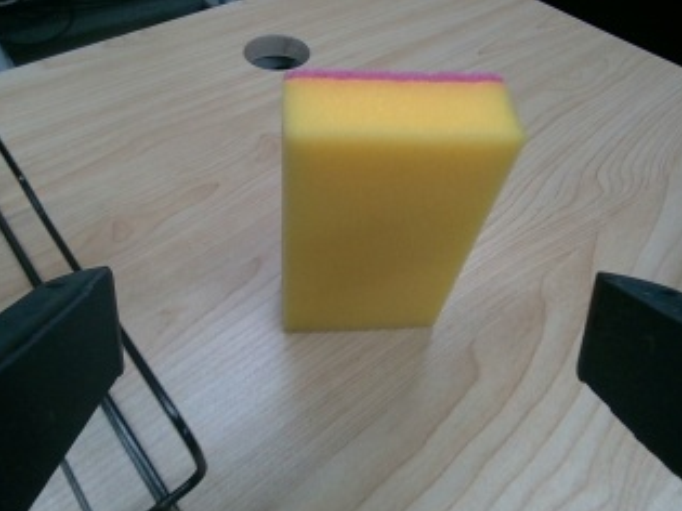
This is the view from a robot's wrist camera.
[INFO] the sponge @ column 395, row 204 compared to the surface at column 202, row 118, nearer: The sponge @ column 395, row 204.
